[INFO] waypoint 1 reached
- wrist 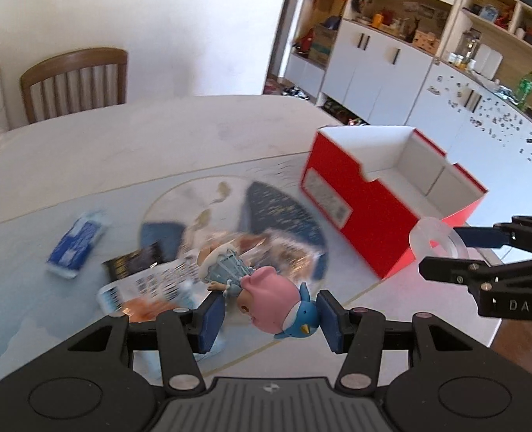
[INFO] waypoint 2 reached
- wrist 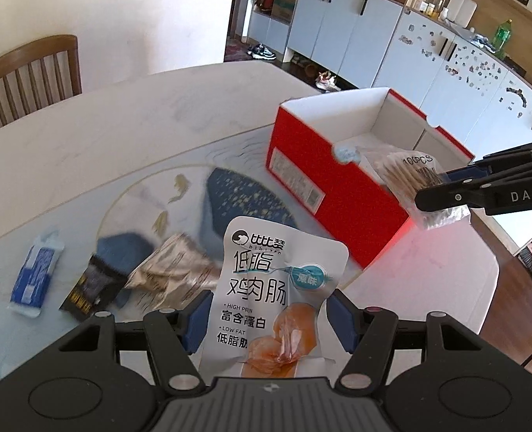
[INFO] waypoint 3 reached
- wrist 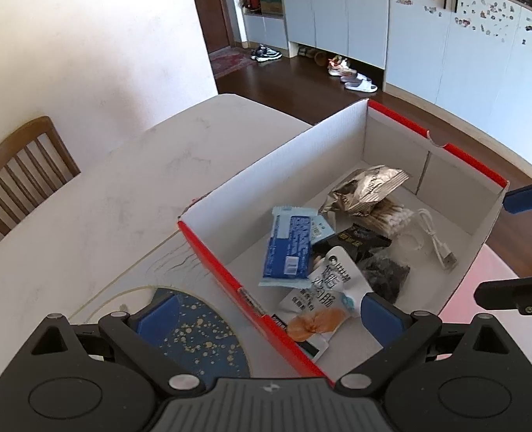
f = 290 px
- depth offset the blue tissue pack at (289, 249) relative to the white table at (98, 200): -0.159 metres
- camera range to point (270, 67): 2.385 metres
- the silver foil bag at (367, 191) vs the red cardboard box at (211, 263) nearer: the red cardboard box
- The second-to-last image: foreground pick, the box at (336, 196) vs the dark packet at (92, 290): the dark packet
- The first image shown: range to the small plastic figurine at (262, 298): 0.127 metres
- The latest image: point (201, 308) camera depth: 0.313 metres
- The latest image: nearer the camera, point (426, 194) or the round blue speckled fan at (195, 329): the round blue speckled fan at (195, 329)
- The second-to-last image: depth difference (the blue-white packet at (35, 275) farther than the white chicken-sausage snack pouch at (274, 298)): 0.116 metres
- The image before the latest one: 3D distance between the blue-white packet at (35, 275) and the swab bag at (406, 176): 0.391 metres
